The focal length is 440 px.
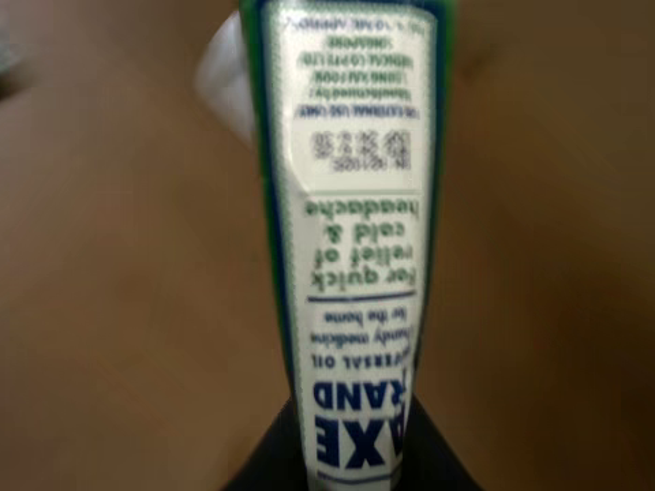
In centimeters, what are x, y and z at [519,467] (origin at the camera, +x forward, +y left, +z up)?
(36.2, -16.2, -18.7)

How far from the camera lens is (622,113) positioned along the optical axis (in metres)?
0.337

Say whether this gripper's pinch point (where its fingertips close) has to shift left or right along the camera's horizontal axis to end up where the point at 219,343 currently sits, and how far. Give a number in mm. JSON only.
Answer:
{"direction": "left", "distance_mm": 72}

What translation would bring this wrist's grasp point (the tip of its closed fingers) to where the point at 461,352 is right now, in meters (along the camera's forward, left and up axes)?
(0.256, -0.103, -0.052)

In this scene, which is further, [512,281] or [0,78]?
[512,281]

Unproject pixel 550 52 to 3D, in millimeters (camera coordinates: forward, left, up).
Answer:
(340, -178, 154)

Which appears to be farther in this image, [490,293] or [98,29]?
[490,293]

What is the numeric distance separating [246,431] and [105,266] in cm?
12.9

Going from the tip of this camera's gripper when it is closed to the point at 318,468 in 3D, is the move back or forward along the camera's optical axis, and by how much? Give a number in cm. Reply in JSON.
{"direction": "back", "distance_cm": 3.0}

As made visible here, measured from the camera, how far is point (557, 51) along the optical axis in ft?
1.099

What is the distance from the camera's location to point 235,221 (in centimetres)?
28.9

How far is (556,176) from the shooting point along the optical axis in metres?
0.423

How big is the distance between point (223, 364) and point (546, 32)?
33.9cm

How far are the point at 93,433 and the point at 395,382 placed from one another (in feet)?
0.794

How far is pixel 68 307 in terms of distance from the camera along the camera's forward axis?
24.7 centimetres

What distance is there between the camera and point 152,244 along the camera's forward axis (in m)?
0.267

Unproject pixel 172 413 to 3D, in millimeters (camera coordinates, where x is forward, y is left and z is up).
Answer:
(261, 89, -98)

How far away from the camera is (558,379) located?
393mm

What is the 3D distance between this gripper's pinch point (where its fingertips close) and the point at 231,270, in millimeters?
202

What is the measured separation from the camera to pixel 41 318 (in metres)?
0.241

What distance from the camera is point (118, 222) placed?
26.1 centimetres

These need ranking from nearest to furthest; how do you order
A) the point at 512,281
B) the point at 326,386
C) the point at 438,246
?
1. the point at 326,386
2. the point at 438,246
3. the point at 512,281

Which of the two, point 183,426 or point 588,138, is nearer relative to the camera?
point 183,426

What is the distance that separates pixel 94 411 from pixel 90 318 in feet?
0.164

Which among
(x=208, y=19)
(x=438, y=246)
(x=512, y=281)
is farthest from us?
(x=512, y=281)

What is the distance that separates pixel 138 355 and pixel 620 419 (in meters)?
0.446

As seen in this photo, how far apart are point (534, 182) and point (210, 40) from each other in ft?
1.005
